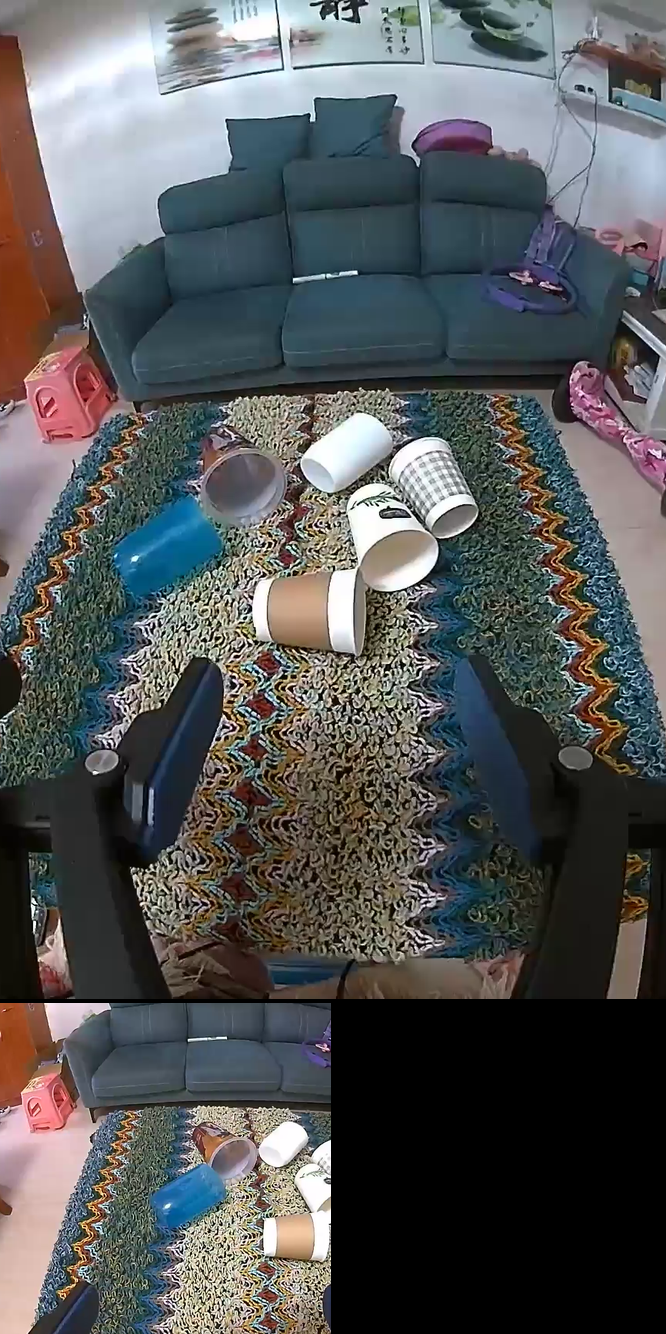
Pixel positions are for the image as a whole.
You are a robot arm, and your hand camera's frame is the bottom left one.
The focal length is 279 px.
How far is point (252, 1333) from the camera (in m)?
0.291
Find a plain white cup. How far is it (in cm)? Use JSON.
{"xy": [283, 1144], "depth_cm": 46.0}
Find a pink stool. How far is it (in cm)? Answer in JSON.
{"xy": [47, 1101], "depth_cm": 155.9}
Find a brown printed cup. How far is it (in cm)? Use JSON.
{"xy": [223, 1150], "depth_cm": 44.2}
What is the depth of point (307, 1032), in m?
1.638
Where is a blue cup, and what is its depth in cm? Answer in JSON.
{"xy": [187, 1202], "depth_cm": 38.1}
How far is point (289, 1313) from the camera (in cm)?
30.4
